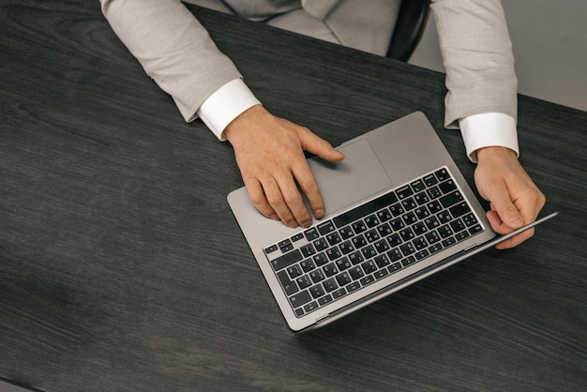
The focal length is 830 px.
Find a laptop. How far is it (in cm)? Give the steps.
Location: (368, 224)
Edges: (267, 280), (461, 176)
Size in pixels = √((461 - 267)² + (280 - 176)²) = 220 px
Actual size ≈ 30.7 cm
Distance = focal length × actual size / size in pixels = 830 × 30.7 / 220 = 115.8 cm
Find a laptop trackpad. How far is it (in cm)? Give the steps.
Location: (350, 176)
Edges: (320, 189), (379, 162)
Size in pixels = √((379 - 320)² + (189 - 162)²) = 65 px
Actual size ≈ 9.3 cm
Distance = focal length × actual size / size in pixels = 830 × 9.3 / 65 = 118.8 cm
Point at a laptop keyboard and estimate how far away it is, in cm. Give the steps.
Location: (371, 240)
Edges: (279, 281), (465, 201)
Size in pixels = √((465 - 279)² + (281 - 201)²) = 202 px
Actual size ≈ 28.1 cm
Distance = focal length × actual size / size in pixels = 830 × 28.1 / 202 = 115.5 cm
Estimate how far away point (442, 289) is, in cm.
115.2
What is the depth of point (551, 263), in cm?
116.8
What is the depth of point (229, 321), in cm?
112.9
